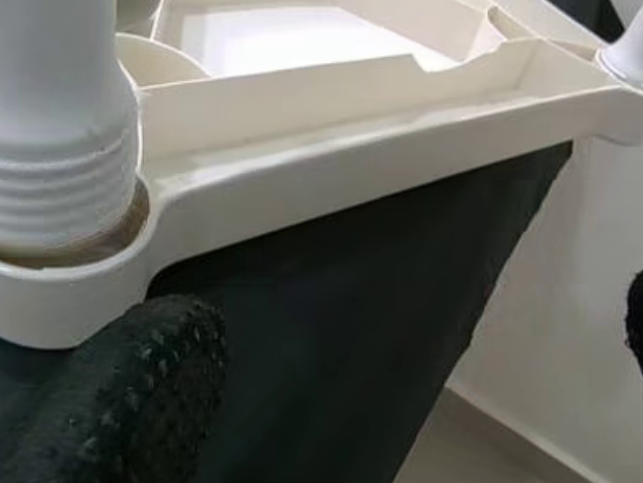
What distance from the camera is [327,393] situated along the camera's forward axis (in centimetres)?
20.6

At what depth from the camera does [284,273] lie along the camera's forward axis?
22.5cm

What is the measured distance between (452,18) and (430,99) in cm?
12.6

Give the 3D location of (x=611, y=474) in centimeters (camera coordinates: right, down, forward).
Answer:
(40.6, 32.6, 88.1)

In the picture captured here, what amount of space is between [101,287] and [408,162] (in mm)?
134

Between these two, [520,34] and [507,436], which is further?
[507,436]

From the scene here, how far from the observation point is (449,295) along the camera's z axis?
269 millimetres

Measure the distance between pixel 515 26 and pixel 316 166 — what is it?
212 mm

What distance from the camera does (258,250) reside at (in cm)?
22.9

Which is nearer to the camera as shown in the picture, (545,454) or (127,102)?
(127,102)

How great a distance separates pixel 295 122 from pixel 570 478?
2.797ft

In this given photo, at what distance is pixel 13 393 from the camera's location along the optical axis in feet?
0.564

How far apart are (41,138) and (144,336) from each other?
85mm

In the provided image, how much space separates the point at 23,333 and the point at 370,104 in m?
0.140

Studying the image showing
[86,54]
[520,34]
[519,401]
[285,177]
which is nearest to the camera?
[86,54]

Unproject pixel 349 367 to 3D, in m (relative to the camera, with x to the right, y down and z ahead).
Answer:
(0.010, 0.041, 0.216)

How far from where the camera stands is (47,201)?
15.9 centimetres

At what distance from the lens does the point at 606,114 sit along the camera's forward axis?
357mm

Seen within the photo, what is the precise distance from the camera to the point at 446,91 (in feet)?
0.909

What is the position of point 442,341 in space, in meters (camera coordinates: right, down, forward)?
(0.050, 0.041, 0.267)

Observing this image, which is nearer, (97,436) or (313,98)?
(97,436)

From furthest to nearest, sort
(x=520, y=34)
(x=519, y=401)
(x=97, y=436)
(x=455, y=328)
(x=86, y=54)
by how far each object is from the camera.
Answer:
(x=519, y=401) > (x=520, y=34) > (x=455, y=328) > (x=86, y=54) > (x=97, y=436)

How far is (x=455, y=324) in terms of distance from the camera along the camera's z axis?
0.279 meters
